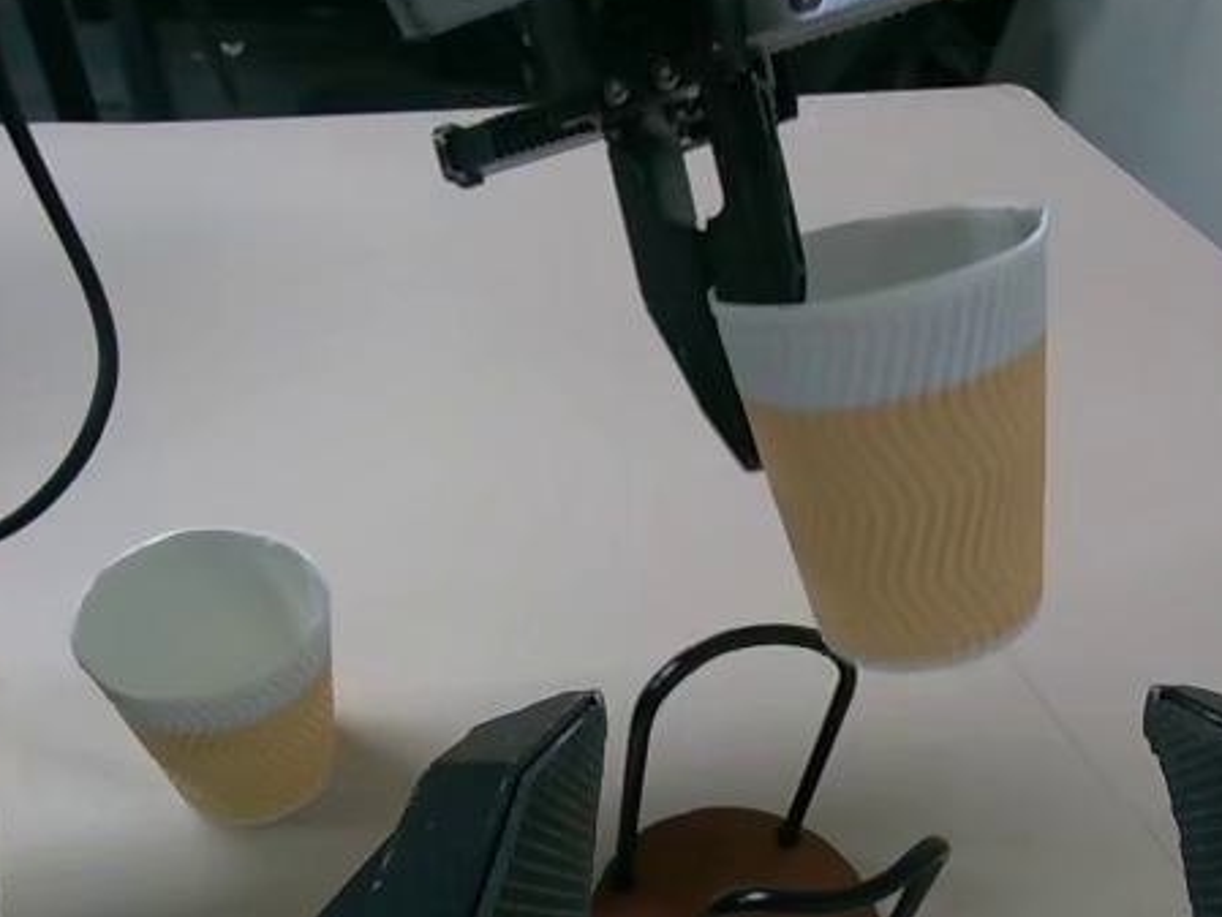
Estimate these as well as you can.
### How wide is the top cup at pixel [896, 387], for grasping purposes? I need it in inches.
2.4 inches.

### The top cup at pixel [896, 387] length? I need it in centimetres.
10.0 centimetres.

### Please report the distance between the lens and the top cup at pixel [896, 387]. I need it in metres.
0.206 metres.

